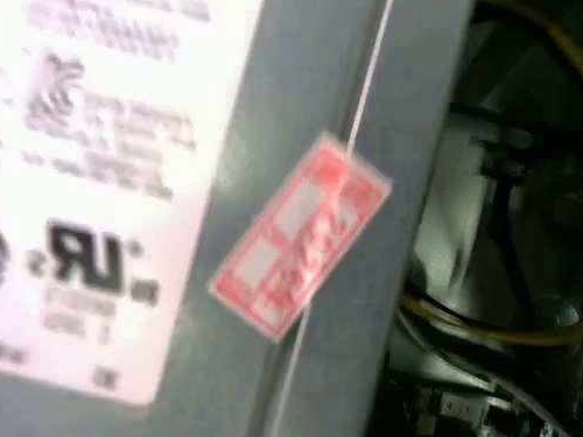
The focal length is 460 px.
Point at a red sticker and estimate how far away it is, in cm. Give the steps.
Position in the image: (267, 281)
Edge pixels: (242, 315), (357, 158)
Apparent size = √((357 − 242)² + (315 − 158)²) = 195 px
Physical size ≈ 1.5 cm
Distance = focal length × physical size ÷ apparent size = 460 × 1.5 ÷ 195 = 3.5 cm
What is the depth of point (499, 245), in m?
0.189
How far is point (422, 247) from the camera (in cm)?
18.9
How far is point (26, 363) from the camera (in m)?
0.035
